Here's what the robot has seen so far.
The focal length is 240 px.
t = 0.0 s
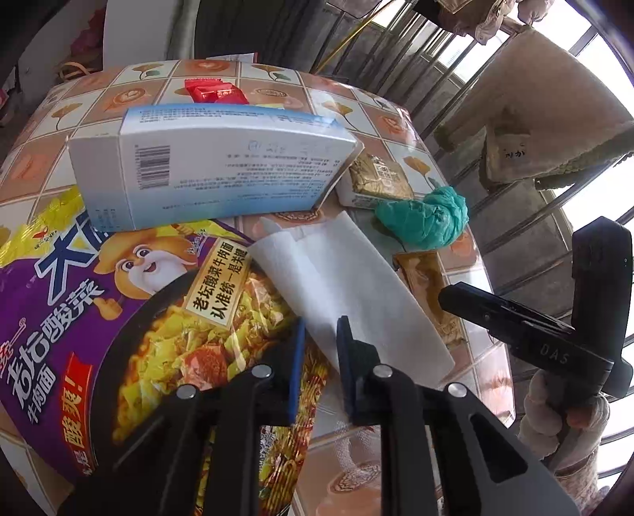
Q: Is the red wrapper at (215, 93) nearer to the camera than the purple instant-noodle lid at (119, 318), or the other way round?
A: The purple instant-noodle lid is closest.
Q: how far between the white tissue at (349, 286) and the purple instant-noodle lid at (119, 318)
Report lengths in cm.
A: That's roughly 13.4 cm.
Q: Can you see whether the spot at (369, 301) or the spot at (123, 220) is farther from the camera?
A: The more distant is the spot at (369, 301).
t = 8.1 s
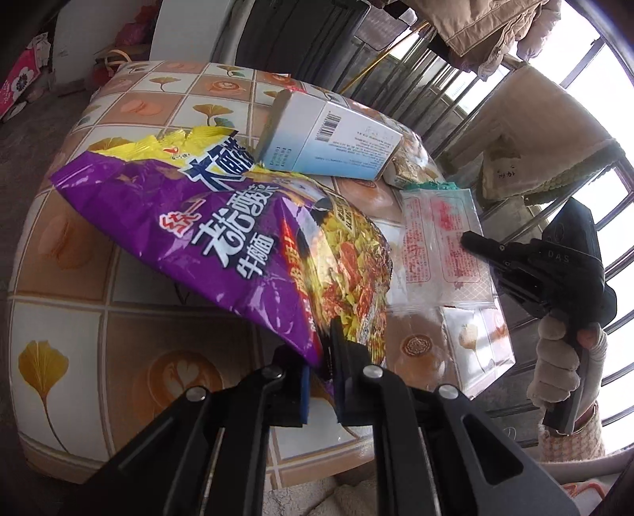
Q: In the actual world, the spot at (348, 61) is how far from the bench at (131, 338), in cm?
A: 189.8 cm
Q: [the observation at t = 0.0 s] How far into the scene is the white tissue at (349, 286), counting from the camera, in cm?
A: The camera is 15.2 cm from the white tissue at (349, 286).
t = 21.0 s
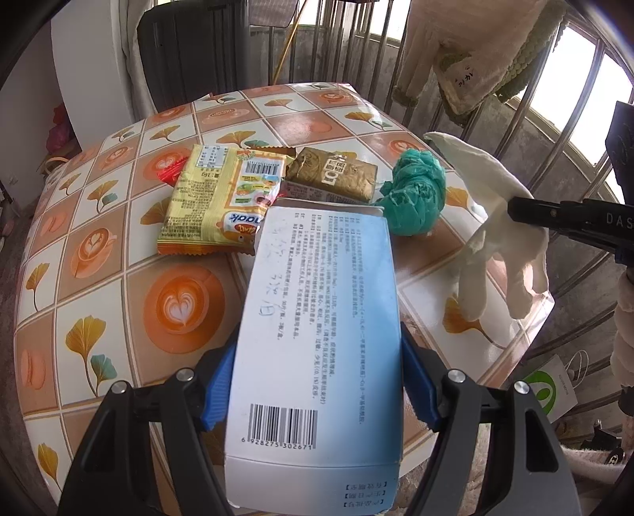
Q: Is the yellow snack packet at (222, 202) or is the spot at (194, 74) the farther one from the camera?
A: The more distant is the spot at (194, 74).
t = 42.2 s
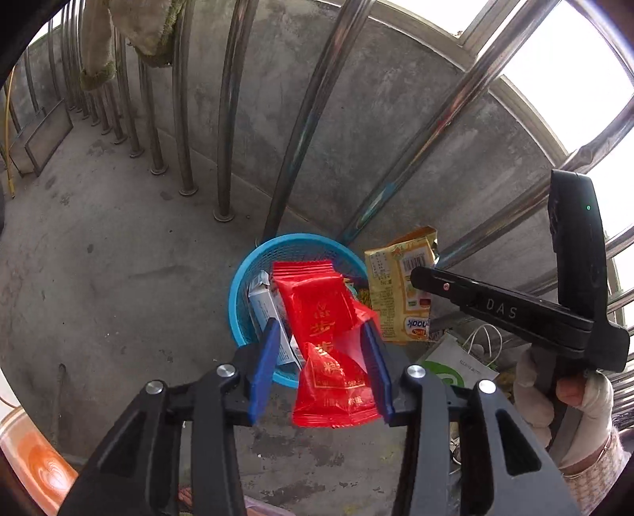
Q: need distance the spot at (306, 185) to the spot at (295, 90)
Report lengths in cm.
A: About 24.3 cm.
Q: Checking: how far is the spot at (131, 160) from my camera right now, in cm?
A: Roughly 61.9 cm from the viewpoint.
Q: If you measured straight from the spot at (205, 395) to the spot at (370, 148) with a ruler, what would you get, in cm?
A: Close to 47.9 cm.
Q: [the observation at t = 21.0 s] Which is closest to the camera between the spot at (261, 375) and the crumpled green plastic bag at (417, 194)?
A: The spot at (261, 375) is closer.
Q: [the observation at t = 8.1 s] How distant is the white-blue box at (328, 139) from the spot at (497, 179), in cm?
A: Looks like 83.4 cm.
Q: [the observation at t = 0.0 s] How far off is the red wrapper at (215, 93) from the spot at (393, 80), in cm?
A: It's about 143.9 cm.
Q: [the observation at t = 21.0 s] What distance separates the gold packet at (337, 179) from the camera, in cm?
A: It's about 19.6 cm away.
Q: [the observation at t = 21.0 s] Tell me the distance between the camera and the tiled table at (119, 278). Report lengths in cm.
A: 15.8 cm.
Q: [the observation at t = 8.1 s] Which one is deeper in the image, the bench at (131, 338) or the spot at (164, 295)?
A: The spot at (164, 295) is further away.
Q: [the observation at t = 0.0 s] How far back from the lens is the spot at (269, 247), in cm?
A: It's about 13.1 cm away.
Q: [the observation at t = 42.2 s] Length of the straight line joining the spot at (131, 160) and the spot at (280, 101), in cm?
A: Close to 61.3 cm.
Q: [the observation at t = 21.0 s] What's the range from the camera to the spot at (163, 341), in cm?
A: 13.9 cm from the camera.
